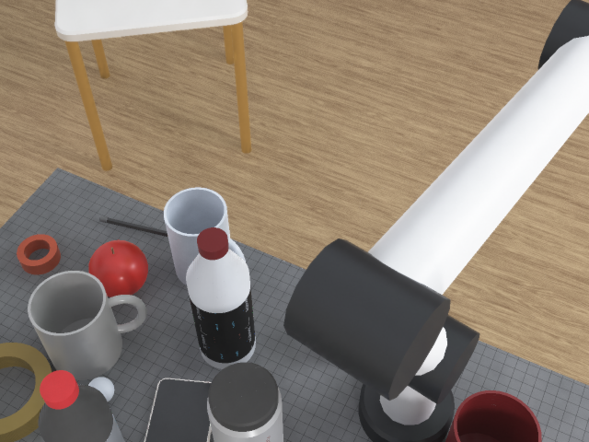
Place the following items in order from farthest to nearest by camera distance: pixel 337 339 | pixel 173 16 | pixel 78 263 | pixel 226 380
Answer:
pixel 173 16 > pixel 78 263 > pixel 226 380 > pixel 337 339

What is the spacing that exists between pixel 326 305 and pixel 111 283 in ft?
1.550

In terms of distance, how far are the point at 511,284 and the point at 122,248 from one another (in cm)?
118.9

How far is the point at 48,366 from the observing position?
0.862 metres

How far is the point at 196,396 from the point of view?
0.855 m

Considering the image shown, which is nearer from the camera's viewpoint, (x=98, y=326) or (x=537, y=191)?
(x=98, y=326)

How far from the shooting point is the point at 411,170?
82.14 inches

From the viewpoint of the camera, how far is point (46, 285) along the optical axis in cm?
84.8

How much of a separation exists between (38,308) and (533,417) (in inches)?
20.76

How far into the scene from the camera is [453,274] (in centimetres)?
54.2

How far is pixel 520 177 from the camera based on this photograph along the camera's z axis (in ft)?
1.957

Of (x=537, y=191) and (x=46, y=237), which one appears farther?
(x=537, y=191)

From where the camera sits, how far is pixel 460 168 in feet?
1.927

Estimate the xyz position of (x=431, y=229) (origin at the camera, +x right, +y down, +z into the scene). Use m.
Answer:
(0.095, 0.006, 0.538)

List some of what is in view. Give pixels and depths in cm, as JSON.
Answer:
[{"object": "bottle", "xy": [221, 301], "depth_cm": 77.6}, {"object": "jar", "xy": [245, 405], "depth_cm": 69.4}]

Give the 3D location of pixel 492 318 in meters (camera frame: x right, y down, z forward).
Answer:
(0.459, 0.225, 1.796)

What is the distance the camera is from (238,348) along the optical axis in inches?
33.73

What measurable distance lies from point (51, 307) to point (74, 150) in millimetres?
1343
